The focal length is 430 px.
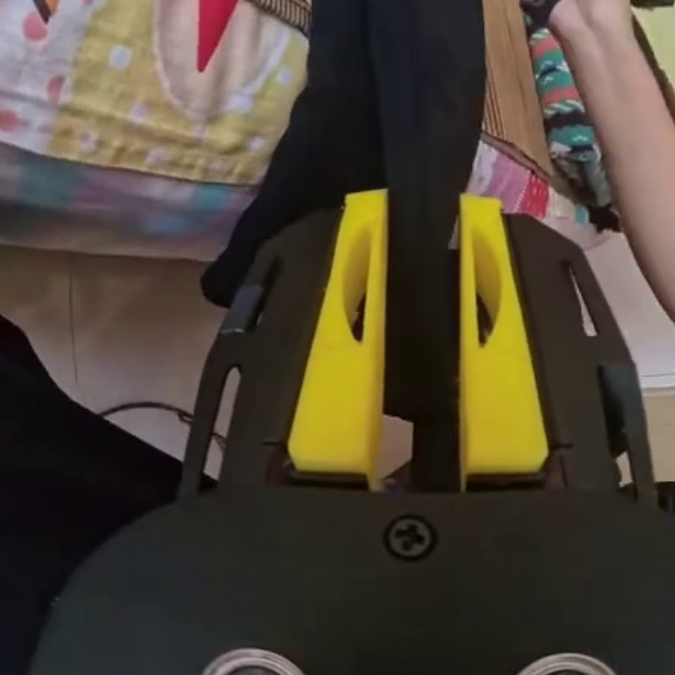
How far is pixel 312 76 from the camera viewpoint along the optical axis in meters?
0.181

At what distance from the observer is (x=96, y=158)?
0.160m

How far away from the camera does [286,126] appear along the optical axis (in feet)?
0.646

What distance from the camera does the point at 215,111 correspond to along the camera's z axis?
6.76 inches

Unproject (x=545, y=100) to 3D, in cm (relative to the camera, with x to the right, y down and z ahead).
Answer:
(35.7, -39.9, 59.8)

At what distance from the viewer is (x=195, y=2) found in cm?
13.5

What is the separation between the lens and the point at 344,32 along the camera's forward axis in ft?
0.572

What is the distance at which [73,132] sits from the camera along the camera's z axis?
14.4 cm

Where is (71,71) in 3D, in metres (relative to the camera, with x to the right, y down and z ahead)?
(-0.105, -0.086, 0.124)

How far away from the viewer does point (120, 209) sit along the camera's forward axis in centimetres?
20.7

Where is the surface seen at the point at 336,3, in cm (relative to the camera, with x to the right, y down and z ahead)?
(-0.8, -16.1, 16.9)

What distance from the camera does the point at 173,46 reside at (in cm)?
14.0
